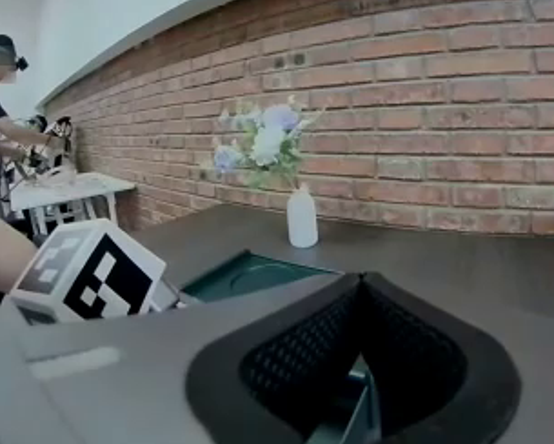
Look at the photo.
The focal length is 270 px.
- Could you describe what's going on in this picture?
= A gripper with black, textured fingers is reaching over a dark table that stands against a brick wall. On the table are a flat green object and a white vase of pale blue and white flowers, and a white block with black-and-white markers is at the left. In the background on the left, someone in a dark cap is near a white table with some equipment.
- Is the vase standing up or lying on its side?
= The vase is standing upright.
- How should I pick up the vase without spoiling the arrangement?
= Grip its body gently and keep it upright.
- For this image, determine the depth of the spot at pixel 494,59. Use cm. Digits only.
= 35.8
